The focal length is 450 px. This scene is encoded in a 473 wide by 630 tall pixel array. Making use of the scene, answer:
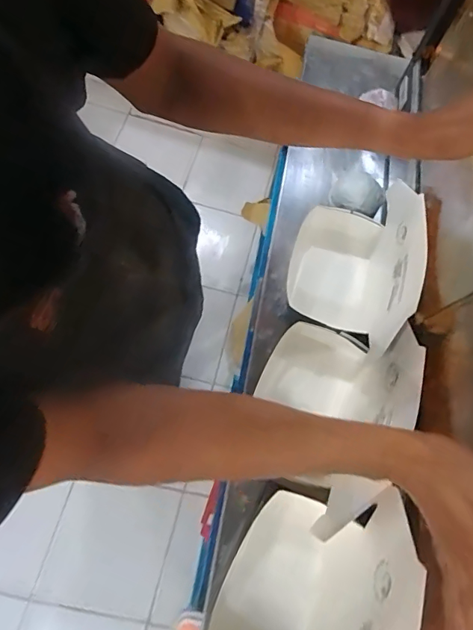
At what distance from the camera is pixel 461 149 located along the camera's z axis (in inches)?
13.95

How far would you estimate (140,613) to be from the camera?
1450 millimetres

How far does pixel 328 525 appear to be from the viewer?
54.9 centimetres

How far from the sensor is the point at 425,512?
38.7cm

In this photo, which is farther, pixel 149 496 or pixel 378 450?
pixel 149 496

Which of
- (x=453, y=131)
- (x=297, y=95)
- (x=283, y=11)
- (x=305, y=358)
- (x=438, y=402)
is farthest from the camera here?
(x=283, y=11)

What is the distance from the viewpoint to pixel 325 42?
2.904 ft

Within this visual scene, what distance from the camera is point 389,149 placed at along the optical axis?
0.388 meters

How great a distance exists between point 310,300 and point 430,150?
0.394m

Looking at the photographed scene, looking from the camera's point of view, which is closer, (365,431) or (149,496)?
(365,431)

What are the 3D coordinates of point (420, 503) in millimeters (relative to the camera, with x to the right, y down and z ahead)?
(152, 150, 385)

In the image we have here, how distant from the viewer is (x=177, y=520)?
1603mm

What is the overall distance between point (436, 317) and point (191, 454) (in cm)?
32.6

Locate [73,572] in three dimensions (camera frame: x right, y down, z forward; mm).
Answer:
(-442, 700, 1494)

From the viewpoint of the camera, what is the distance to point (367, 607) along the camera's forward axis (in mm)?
532

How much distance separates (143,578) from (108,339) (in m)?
1.287

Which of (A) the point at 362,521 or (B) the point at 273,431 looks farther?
(A) the point at 362,521

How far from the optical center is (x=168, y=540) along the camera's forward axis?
158.9 centimetres

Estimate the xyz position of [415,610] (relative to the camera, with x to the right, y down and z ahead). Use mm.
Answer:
(189, 299, 510)

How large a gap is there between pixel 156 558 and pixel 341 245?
1.218m

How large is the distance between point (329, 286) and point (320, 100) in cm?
38.5

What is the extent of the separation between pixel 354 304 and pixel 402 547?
0.327 meters

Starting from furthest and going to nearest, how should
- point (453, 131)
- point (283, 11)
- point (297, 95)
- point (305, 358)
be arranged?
point (283, 11), point (305, 358), point (297, 95), point (453, 131)
